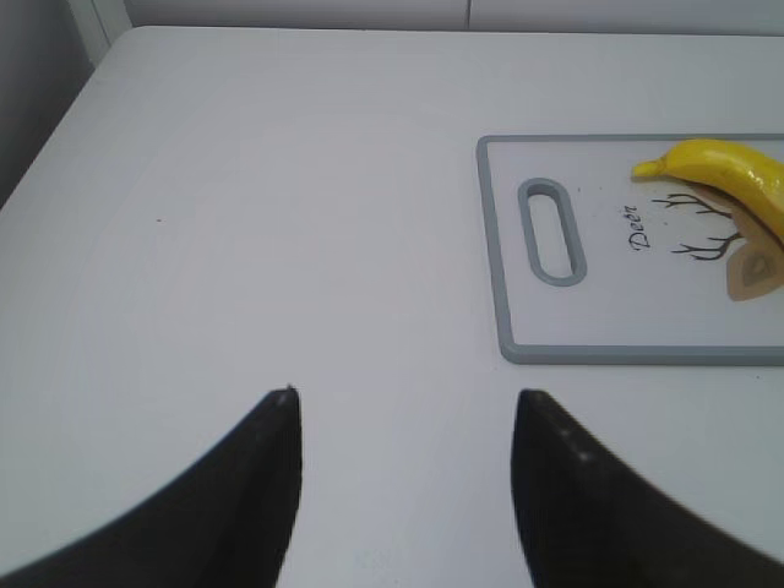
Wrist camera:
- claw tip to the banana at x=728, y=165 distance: 44 centimetres
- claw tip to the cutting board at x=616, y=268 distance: 35 centimetres
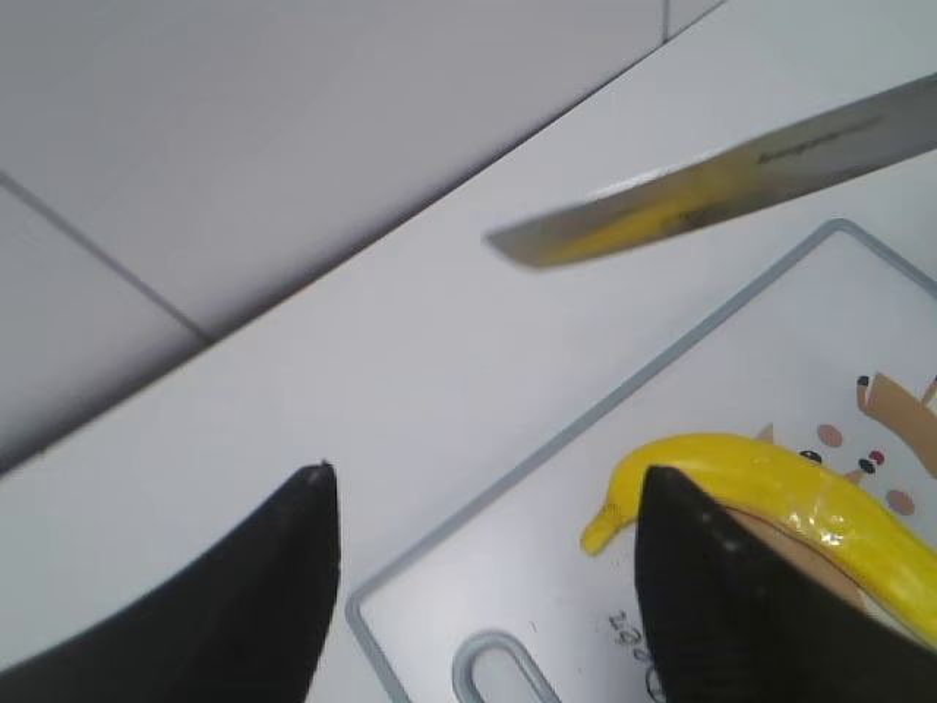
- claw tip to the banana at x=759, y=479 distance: 26 centimetres
